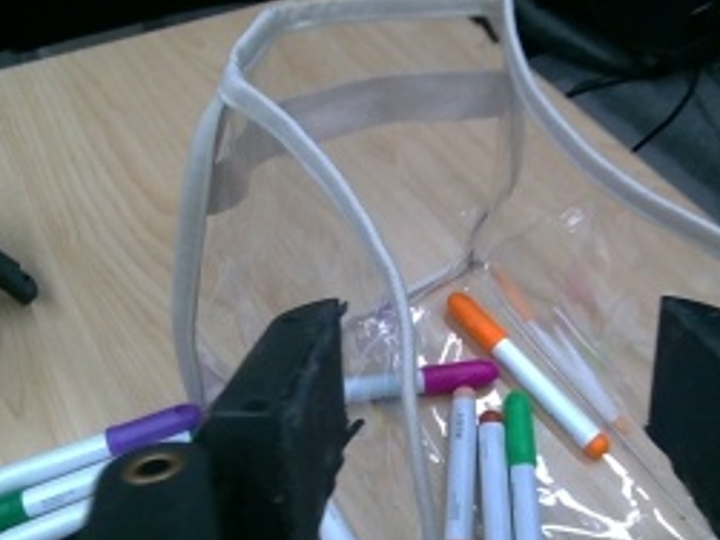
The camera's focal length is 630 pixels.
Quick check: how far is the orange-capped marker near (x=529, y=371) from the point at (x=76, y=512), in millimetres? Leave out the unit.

248

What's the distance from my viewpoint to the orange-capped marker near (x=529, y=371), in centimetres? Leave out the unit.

36.1

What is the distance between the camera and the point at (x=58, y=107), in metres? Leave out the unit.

0.529

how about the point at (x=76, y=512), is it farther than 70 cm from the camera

no

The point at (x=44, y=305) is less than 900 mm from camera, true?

yes

